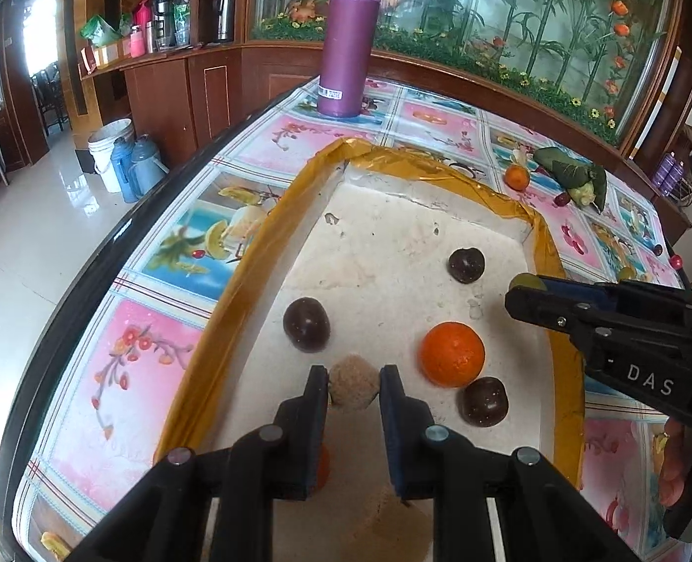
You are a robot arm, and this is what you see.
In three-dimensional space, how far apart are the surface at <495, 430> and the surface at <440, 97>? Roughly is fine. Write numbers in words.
fifty-two centimetres

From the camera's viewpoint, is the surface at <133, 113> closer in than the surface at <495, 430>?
no

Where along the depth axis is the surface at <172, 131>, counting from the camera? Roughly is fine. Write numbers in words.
one hundred seventeen centimetres

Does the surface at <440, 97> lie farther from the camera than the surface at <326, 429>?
yes

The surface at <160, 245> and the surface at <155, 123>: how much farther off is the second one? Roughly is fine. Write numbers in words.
ninety-four centimetres

